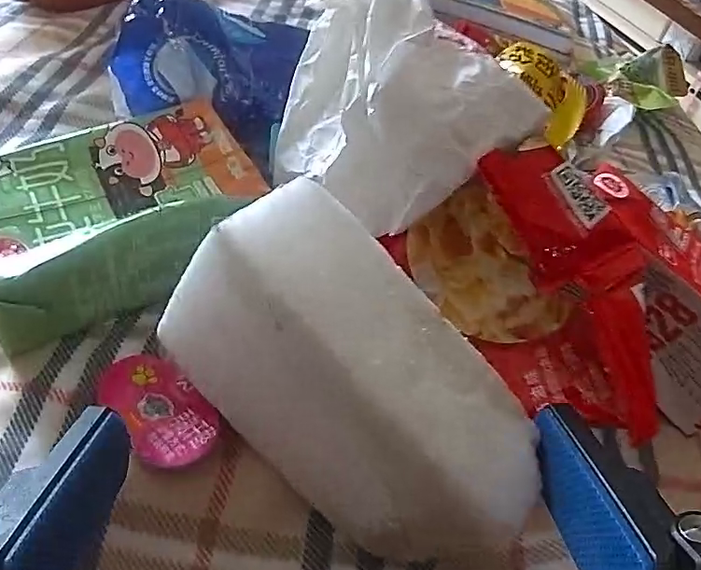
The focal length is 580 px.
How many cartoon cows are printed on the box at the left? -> One cow
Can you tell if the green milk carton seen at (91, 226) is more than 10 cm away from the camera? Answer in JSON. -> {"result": true}
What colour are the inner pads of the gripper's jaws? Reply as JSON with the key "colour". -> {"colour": "blue"}
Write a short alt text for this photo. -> A white block sits between two blue gripper jaws, among colourful wrappers and packaging on a plaid cloth.
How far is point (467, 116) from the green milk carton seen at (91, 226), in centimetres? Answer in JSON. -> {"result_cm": 9.8}
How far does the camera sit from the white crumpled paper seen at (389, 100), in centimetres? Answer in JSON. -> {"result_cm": 12.3}
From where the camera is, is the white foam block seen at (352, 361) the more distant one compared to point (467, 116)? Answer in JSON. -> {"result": false}
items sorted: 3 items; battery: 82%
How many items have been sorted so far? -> So far, 3 items have been sorted.
